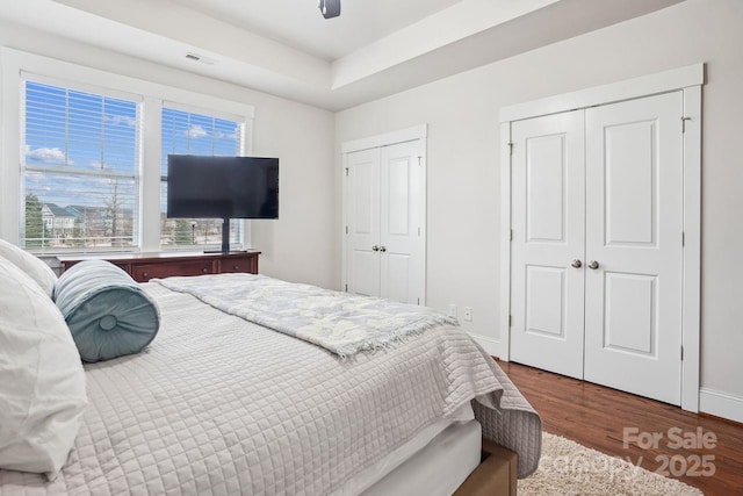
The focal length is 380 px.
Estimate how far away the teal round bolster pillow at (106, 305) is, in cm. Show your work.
Edge pixels: (84, 260), (129, 355)
True size ~ 27.6 cm
Size in pixels = sqrt((129 - 84)**2 + (355 - 260)**2) = 105 px
Depth = focal length * true size / size in pixels = 380 * 27.6 / 105 = 99.9 cm
